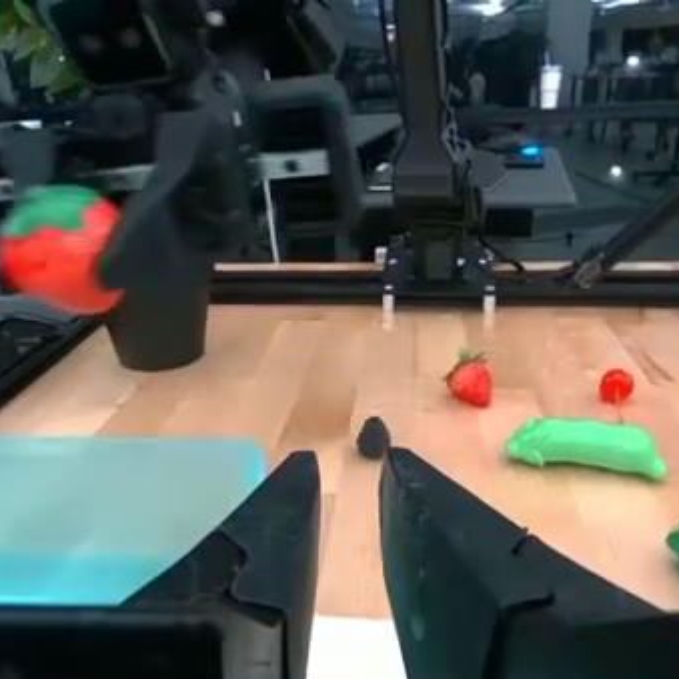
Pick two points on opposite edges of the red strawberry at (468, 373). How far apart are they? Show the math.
Actual size ≈ 4.1 cm
Endpoints: (468, 351), (468, 401)
Size in pixels = 401 - 351 = 50 px
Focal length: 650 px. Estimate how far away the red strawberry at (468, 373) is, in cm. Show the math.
Depth = focal length · actual size / size in pixels = 650 · 4.1 / 50 = 53.3 cm
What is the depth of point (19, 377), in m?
0.571
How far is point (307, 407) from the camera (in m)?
0.516
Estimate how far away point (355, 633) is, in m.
0.294
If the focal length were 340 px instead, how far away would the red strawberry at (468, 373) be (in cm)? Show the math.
Depth = focal length · actual size / size in pixels = 340 · 4.1 / 50 = 27.9 cm
